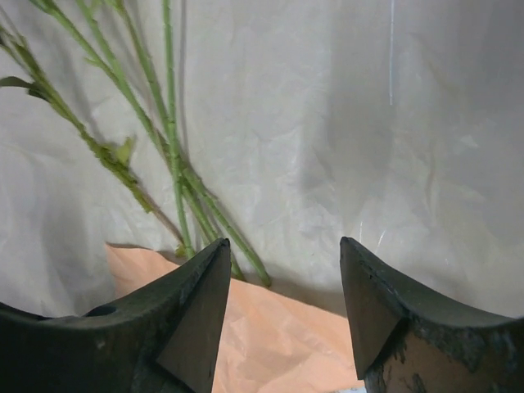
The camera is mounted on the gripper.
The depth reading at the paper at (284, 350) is 26.5 centimeters.
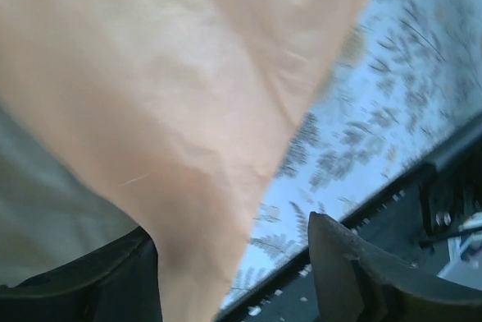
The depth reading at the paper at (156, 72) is 16.1 centimeters.
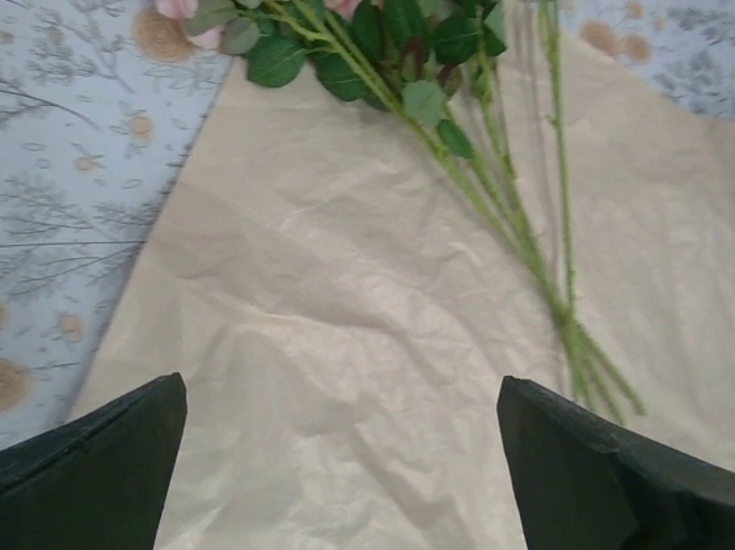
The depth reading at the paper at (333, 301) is 36.7 centimeters.
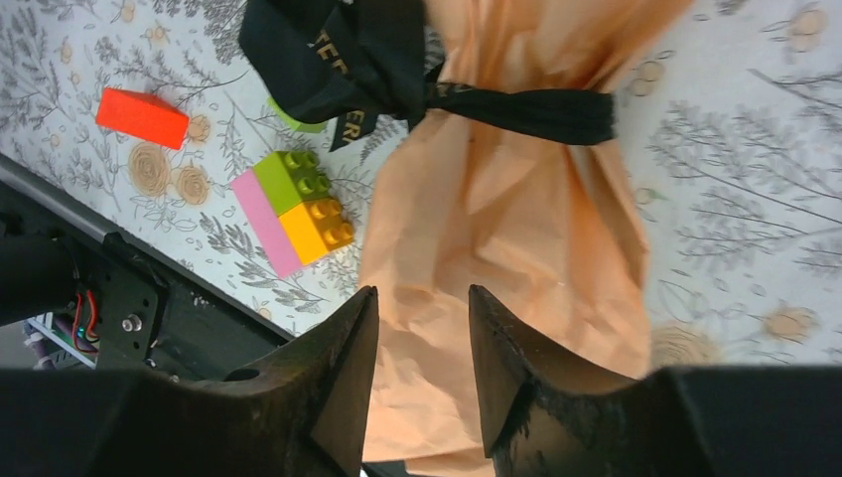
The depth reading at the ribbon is 15.6 centimeters.
